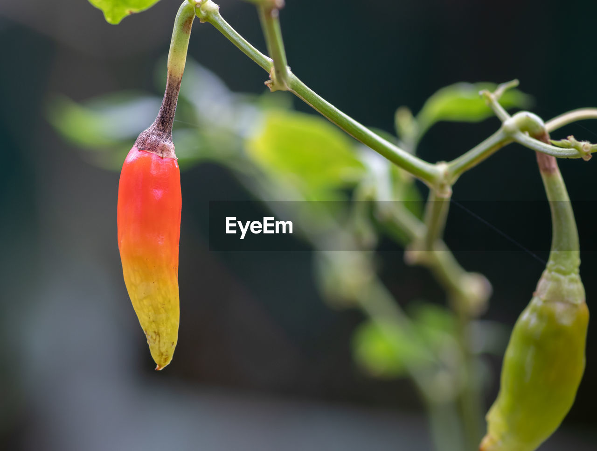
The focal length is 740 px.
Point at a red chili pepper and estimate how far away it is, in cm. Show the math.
Pixel: (151, 246)
Opposite edges: (144, 151), (160, 368)
Apparent size = sqrt((160 - 144)^2 + (368 - 151)^2) = 218 px
Real size ≈ 3.0 cm
Depth = focal length * real size / apparent size = 740 * 3.0 / 218 = 10.2 cm
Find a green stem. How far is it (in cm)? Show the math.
Pixel: (366, 135)
Opposite edges: (291, 85), (437, 181)
Apparent size = sqrt((437 - 291)^2 + (181 - 85)^2) = 175 px
Real size ≈ 2.4 cm
Depth = focal length * real size / apparent size = 740 * 2.4 / 175 = 10.1 cm
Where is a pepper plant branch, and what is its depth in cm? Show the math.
Pixel: (274, 45)
Opposite edges: (267, 2), (282, 90)
Apparent size = sqrt((282 - 267)^2 + (90 - 2)^2) = 89 px
Real size ≈ 1.1 cm
Depth = focal length * real size / apparent size = 740 * 1.1 / 89 = 9.1 cm
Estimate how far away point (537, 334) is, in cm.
10.8
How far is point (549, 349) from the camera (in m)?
0.107
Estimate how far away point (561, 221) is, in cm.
10.9
